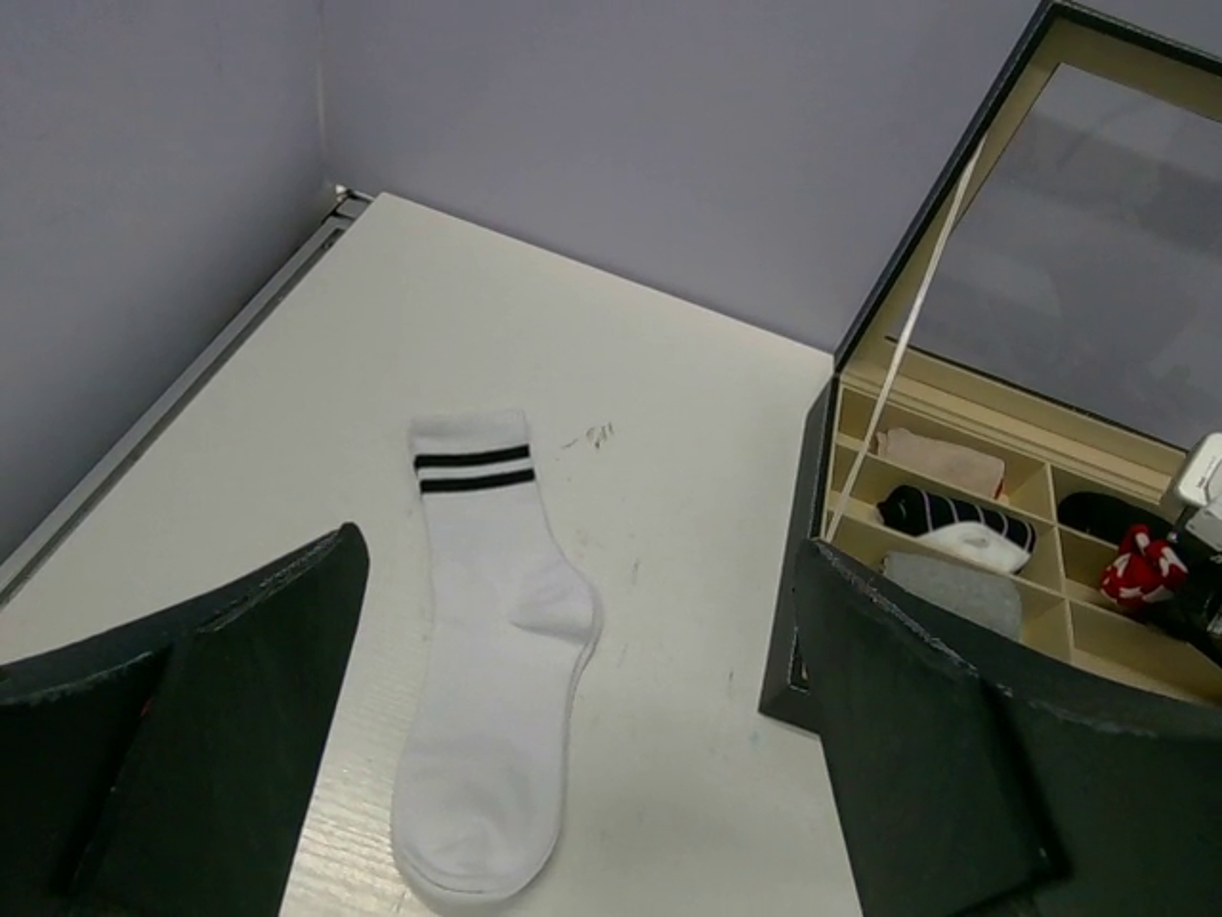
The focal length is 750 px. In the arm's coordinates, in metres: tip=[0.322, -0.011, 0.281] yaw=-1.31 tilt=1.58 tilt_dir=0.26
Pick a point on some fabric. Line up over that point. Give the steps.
Fabric: at (516, 616)
Spot straight below the gripper: (463, 844)
Error right in the image ≈ 0.015 m
Error up in the image ≈ 0.119 m
Image right, in the arm's axes = (cos(yaw), sin(yaw)) = (cos(-1.31), sin(-1.31)) = (0.258, -0.966)
Image up, in the arm's axes = (-sin(yaw), cos(yaw)) = (0.966, 0.258)
Move = error right × image right + error up × image up = 0.015 × (0.258, -0.966) + 0.119 × (0.966, 0.258) = (0.119, 0.016) m
New position = tip + move = (0.322, -0.011) + (0.119, 0.016) = (0.441, 0.005) m
Length of the move = √(0.119² + 0.016²) = 0.120 m
Lined up before moving (within 0.02 m)? 0.120 ≥ 0.02, so no
